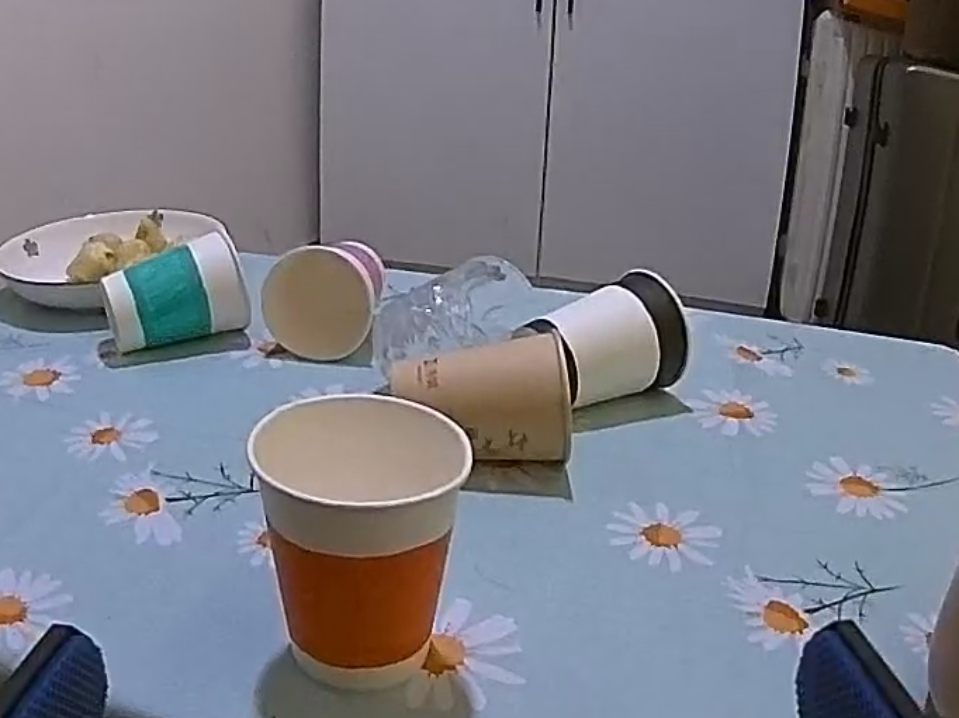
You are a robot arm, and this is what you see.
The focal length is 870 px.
What's the minimum gripper opening that fits around the teal-banded cup seen at (186, 292)?
(A) 18 centimetres
(B) 4 centimetres
(C) 6 centimetres
(D) 11 centimetres
Answer:
(C) 6 centimetres
Next, the distance between the teal-banded cup seen at (186, 292) and the brown paper cup seen at (506, 394).
(A) 14 centimetres
(B) 25 centimetres
Answer:
(B) 25 centimetres
Please identify which of the brown paper cup seen at (506, 394) and the teal-banded cup seen at (186, 292) is nearest the camera.
(A) the brown paper cup
(B) the teal-banded cup
Answer:
(A) the brown paper cup
